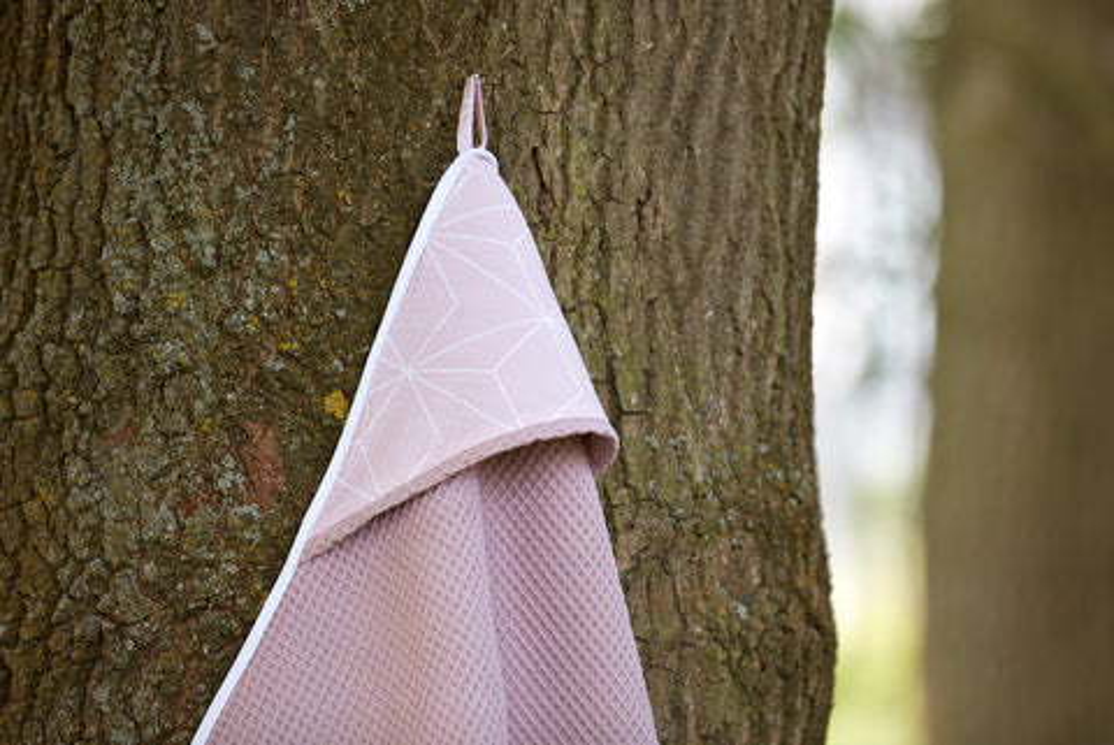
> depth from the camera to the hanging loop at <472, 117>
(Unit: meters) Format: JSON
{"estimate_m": 0.916}
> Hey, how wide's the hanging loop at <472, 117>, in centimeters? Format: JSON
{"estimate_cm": 1.3}
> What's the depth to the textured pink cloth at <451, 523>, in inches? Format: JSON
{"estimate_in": 33.8}
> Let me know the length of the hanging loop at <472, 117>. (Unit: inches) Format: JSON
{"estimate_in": 1.8}
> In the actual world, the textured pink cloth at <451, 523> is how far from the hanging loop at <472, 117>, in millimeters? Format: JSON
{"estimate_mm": 245}
